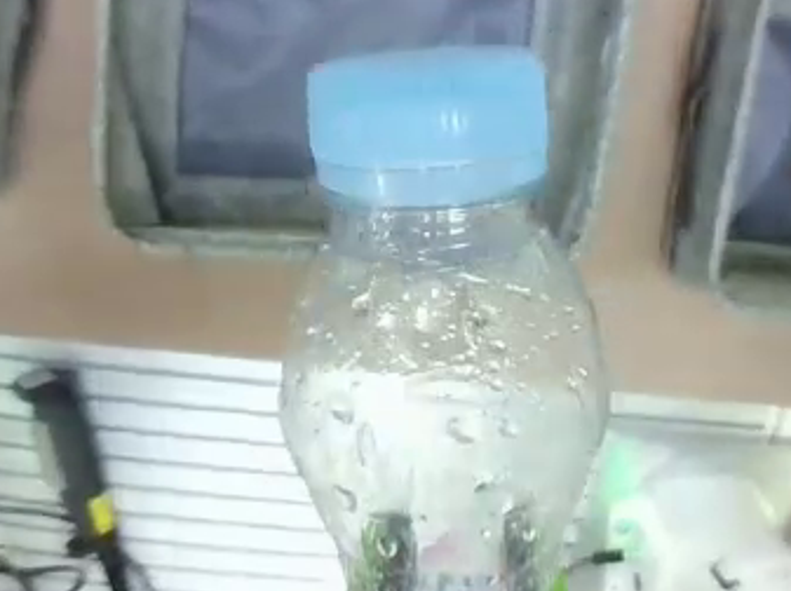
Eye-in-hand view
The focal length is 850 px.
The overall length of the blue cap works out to 0.03 meters.
